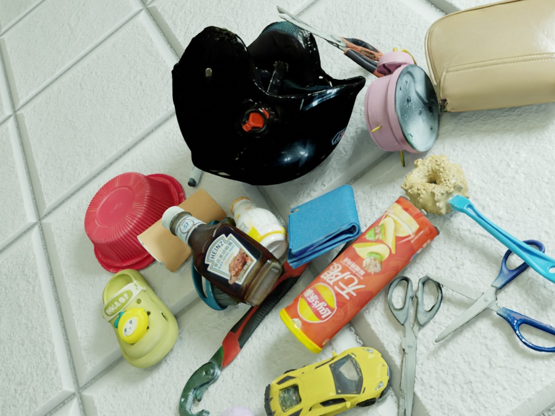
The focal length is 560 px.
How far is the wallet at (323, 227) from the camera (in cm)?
75.1
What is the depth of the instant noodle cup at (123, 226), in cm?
94.1
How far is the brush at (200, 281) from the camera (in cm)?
81.4
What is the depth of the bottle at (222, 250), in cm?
76.1
